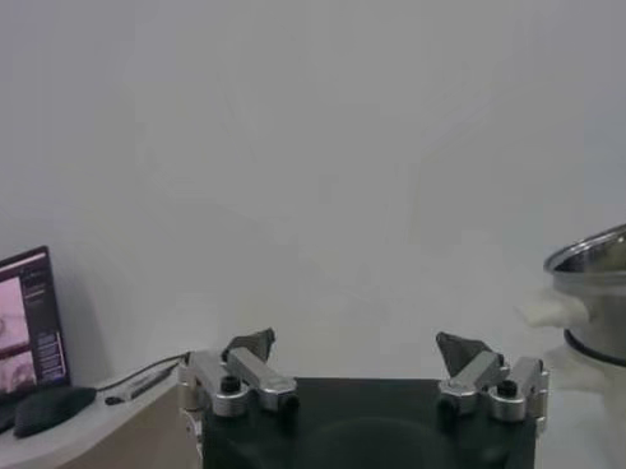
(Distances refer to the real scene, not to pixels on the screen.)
Tell me how far it is between point column 163, row 228 and point column 487, row 250.
54.8 centimeters
Tell me how far it is between point column 8, row 126 and point column 225, row 64.
44.8 centimeters
Tell me how far it is between point column 5, row 181 and point column 369, row 242.
70.2 centimeters
